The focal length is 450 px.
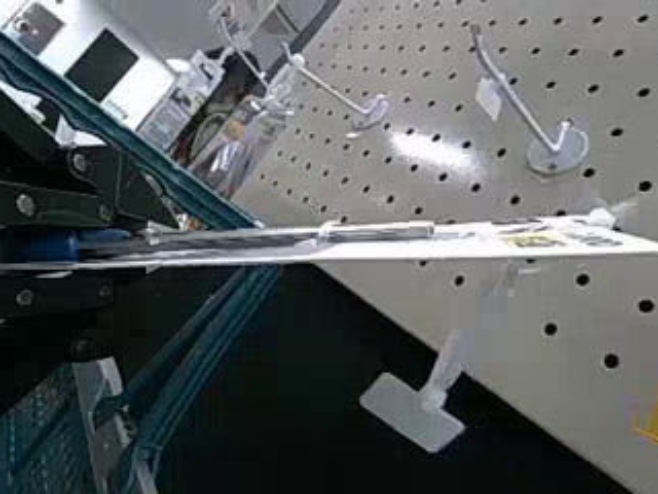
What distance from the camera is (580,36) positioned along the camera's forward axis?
28.7 cm

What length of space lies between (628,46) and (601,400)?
0.216 metres

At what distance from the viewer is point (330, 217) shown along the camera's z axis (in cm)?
35.1

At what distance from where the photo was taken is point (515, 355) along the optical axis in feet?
0.689

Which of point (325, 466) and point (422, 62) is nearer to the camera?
point (325, 466)

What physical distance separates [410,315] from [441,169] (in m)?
0.108

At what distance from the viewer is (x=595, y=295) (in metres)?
0.201

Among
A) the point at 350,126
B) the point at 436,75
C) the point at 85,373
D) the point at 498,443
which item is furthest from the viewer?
the point at 350,126

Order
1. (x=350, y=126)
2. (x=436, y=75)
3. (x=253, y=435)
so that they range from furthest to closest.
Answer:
(x=350, y=126)
(x=436, y=75)
(x=253, y=435)

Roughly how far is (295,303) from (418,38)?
0.269 metres

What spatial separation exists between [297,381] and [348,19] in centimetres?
42.3

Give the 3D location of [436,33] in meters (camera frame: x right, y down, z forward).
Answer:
(0.097, -0.192, 0.393)

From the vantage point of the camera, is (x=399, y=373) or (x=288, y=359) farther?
(x=288, y=359)

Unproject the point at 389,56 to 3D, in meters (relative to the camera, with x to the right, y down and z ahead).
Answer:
(0.059, -0.183, 0.423)

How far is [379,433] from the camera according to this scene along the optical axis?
25.1 cm

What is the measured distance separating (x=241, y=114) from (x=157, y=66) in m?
0.469

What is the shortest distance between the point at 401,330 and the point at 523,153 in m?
0.133

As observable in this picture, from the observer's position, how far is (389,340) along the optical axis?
0.279m

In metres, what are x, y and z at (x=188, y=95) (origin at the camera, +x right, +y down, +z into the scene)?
(-0.142, -0.154, 0.462)

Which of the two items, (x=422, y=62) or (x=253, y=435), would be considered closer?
(x=253, y=435)

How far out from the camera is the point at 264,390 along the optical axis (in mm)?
326

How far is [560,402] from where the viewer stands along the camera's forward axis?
0.617 ft

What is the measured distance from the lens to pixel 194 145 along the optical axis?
1.595ft
